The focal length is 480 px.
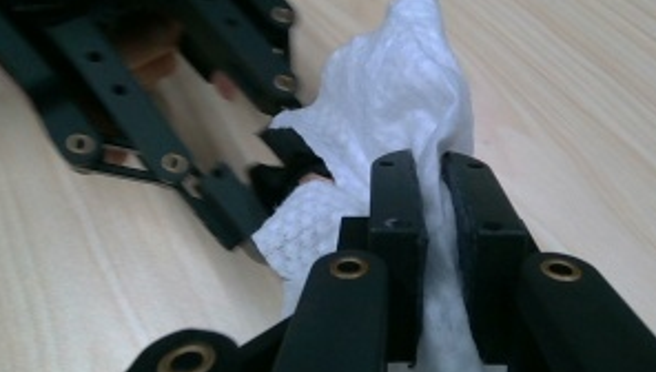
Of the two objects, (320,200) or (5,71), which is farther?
(5,71)

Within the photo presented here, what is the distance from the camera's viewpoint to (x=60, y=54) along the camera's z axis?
0.433ft

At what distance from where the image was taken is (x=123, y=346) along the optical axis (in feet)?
0.58

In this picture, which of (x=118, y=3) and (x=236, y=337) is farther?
(x=236, y=337)

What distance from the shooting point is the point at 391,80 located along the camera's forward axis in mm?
94

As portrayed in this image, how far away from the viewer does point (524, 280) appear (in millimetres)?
64

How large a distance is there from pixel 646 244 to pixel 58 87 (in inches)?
8.01

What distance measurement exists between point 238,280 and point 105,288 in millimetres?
48

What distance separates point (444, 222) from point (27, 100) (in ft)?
0.35

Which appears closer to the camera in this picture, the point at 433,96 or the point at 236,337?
the point at 433,96

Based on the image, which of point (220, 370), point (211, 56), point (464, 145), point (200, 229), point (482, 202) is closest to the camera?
point (220, 370)

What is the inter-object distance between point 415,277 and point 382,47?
0.157 ft

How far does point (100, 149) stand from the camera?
131mm

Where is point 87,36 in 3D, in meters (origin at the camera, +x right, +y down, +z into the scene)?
(-0.063, -0.040, 0.132)

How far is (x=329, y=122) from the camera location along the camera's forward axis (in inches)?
4.45

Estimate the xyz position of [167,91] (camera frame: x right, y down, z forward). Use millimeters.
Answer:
(-75, -45, 234)

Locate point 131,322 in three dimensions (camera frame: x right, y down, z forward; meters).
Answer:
(-0.068, 0.048, 0.180)

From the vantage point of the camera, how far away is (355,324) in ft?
0.19

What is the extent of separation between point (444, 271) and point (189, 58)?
0.14 metres

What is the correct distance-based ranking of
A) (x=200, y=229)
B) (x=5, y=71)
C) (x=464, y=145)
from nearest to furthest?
(x=464, y=145) < (x=5, y=71) < (x=200, y=229)

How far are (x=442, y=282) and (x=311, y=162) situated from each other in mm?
50

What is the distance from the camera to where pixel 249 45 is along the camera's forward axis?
146 mm

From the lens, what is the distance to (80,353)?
17.7 centimetres
